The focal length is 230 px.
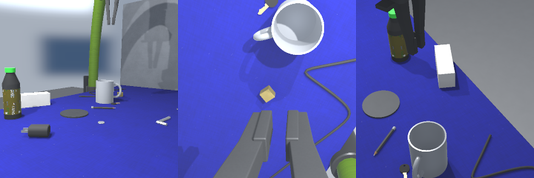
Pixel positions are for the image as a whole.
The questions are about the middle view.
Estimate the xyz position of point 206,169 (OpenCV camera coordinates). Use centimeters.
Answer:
(-14.5, 20.0, 60.0)

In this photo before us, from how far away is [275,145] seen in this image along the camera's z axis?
0.553 metres

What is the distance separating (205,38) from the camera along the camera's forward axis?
1.520 feet

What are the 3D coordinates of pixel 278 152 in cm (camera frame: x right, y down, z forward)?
(2.9, 15.1, 56.1)

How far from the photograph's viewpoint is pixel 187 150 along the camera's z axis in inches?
22.81

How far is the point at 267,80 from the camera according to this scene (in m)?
0.488

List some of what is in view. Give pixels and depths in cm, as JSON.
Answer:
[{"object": "mug", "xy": [294, 27], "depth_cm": 43.4}, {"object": "block", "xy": [267, 94], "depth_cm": 47.5}, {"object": "key", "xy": [269, 2], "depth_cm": 42.2}]

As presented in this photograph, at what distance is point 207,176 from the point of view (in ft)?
1.995

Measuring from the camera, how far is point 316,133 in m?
0.530

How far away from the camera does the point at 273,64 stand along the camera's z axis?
1.549ft

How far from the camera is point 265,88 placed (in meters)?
0.486
